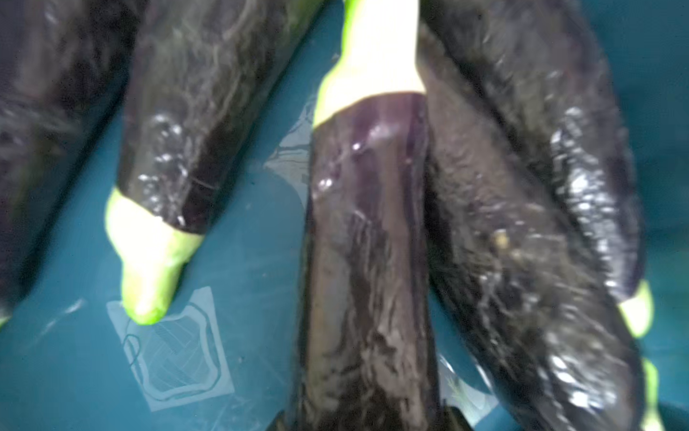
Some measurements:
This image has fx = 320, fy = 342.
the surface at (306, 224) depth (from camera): 8 cm.
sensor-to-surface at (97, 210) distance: 11 cm.
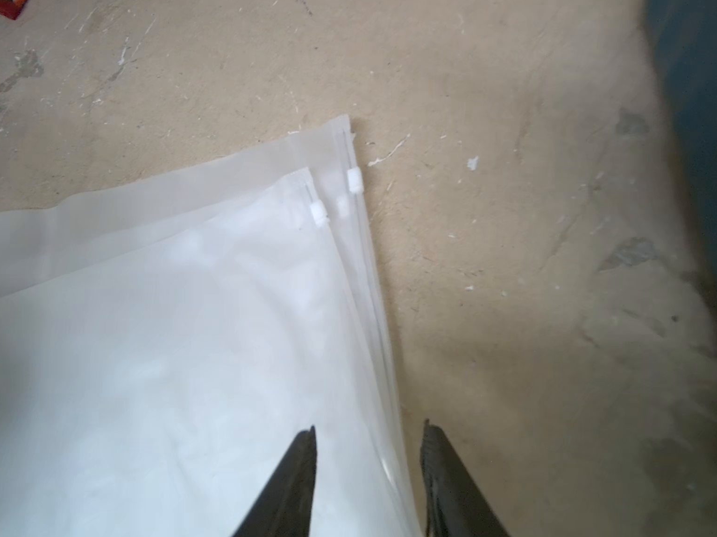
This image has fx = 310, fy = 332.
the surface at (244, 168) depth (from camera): 19 cm.
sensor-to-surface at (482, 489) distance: 13 cm.
